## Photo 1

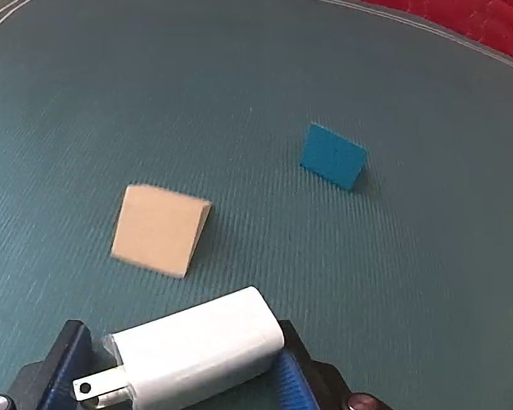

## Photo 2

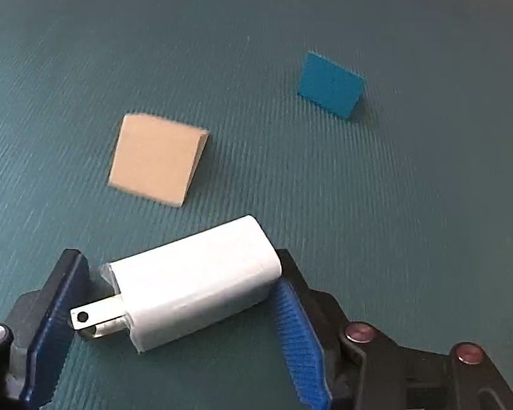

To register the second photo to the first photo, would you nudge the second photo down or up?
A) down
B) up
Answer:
A)
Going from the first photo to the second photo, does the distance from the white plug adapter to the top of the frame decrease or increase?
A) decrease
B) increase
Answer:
A)
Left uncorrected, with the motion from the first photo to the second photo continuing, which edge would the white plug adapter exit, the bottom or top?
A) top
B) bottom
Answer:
A)
